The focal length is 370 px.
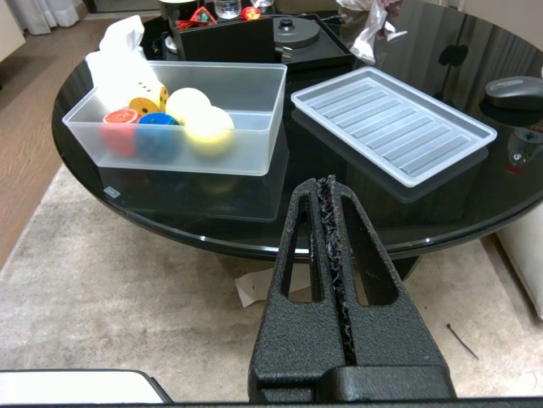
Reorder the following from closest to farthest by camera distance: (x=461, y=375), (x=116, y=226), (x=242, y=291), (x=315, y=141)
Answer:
(x=315, y=141) < (x=461, y=375) < (x=242, y=291) < (x=116, y=226)

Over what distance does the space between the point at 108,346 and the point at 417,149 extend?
2.249 feet

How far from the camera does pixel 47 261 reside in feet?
2.989

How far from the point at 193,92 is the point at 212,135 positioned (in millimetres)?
113

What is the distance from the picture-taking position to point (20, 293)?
0.853m

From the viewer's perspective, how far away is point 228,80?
1.789 feet

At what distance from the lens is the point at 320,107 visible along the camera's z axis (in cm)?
57.1

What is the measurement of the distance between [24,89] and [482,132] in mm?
1721

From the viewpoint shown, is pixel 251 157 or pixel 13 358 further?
pixel 13 358

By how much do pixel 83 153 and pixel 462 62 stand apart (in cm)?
65.9

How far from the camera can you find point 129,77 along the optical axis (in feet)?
1.822

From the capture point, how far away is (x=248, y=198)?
450 mm

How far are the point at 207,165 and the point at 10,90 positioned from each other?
59.36 inches

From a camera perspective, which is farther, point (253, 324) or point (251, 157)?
point (253, 324)

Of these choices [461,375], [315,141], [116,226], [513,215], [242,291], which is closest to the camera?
[513,215]

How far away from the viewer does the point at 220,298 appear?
2.645 ft

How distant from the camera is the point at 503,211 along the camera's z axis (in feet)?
1.351

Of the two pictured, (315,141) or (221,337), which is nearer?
(315,141)

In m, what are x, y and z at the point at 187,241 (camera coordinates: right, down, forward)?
(-0.093, 0.041, 0.414)

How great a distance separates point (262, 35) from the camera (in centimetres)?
62.2

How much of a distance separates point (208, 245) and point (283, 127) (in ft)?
0.764

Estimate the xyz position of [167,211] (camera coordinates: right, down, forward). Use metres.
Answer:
(-0.123, 0.008, 0.442)

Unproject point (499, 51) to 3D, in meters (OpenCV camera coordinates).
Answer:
(0.437, -0.292, 0.679)
